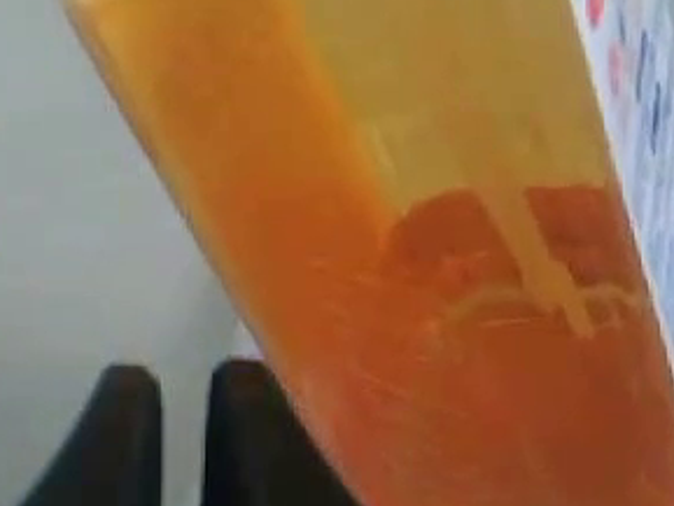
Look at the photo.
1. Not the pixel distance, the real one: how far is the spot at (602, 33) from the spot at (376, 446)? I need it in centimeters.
Just about 9.3 centimeters.
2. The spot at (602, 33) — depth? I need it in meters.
Close to 0.163 meters.
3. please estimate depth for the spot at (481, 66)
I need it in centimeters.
About 15.4 centimeters.
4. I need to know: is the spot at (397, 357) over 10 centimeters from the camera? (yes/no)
Yes
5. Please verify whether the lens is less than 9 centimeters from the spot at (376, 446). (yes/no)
No
